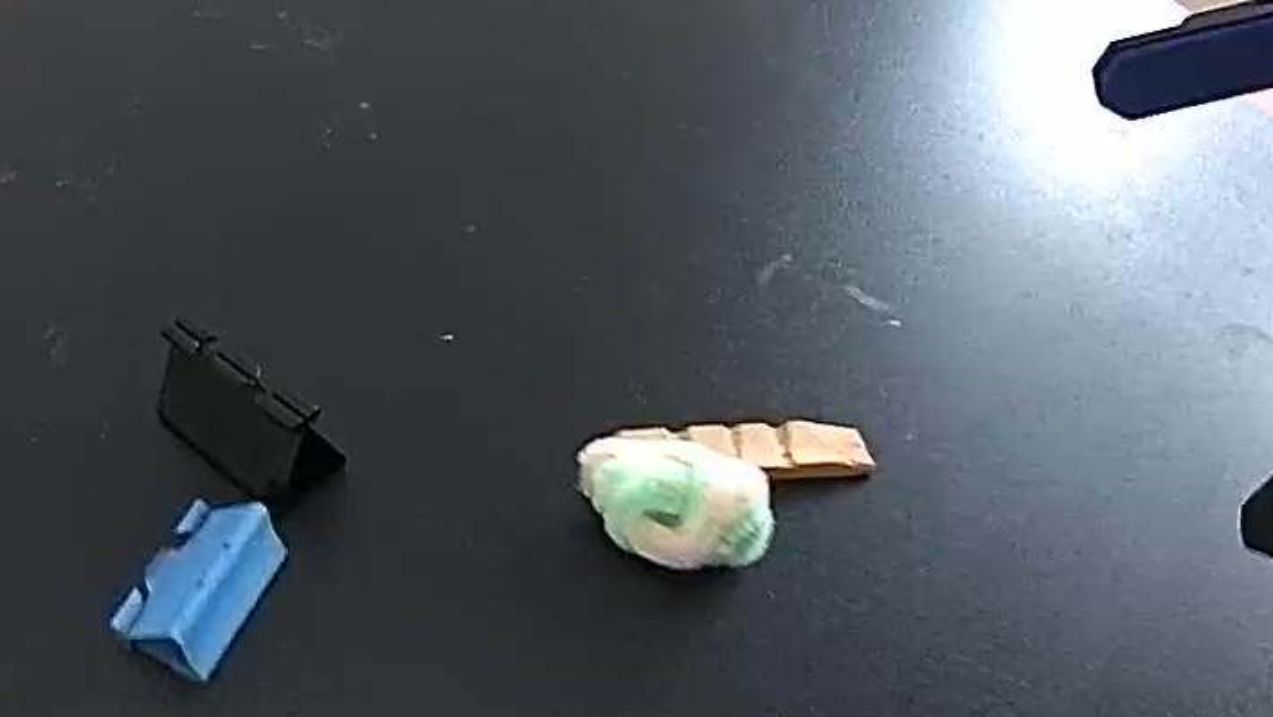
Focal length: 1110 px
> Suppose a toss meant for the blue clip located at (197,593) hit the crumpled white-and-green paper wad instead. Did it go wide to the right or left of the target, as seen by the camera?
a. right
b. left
a
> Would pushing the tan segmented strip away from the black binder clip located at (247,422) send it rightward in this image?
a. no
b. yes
b
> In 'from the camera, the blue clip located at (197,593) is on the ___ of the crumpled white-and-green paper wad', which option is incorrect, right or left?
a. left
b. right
b
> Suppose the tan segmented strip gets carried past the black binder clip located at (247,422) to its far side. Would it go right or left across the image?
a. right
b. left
b
